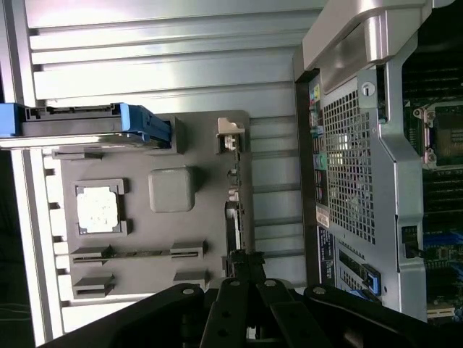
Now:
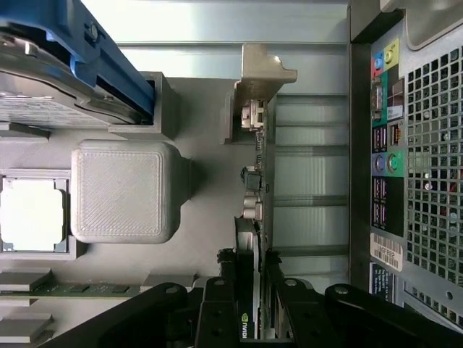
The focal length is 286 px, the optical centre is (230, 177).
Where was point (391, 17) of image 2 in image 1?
[312, 71]
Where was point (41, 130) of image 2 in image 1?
[99, 154]
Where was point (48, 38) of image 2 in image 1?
[138, 132]
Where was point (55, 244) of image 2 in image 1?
[113, 227]
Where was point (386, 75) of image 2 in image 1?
[316, 105]
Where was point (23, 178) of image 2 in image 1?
[89, 186]
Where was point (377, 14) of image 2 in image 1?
[304, 71]
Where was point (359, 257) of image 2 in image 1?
[309, 223]
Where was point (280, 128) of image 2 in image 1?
[254, 140]
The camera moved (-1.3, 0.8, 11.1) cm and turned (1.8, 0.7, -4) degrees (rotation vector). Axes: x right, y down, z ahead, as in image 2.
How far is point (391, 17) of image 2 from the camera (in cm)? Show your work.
Same point in image 1: (312, 71)
Lens distortion: small
Without the rotation = (312, 71) rotated by (-1.8, -0.7, 4) degrees = (314, 87)
Disparity in x = 314 − 391 = -77 px
Pixels from centre = 314 − 230 = 84 px
Depth = (focal length × move right − pixels from centre × move ahead) ÷ disparity = (286 × (-1.3) − 84 × 11.1) ÷ (-77) = (-371.8 − 932.4) ÷ (-77) = -1304.2 ÷ (-77) = 16.9 cm
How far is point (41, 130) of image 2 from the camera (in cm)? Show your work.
Same point in image 1: (99, 154)
Lens distortion: small
Without the rotation = (99, 154) rotated by (-1.8, -0.7, 4) degrees = (97, 154)
Disparity in x = 97 − 41 = 56 px
Pixels from centre = 97 − 230 = -133 px
Depth = (focal length × move right − pixels from centre × move ahead) ÷ disparity = (286 × (-1.3) − (-133) × 11.1) ÷ 56 = (-371.8 − (-1476.3)) ÷ 56 = 1104.5 ÷ 56 = 19.7 cm
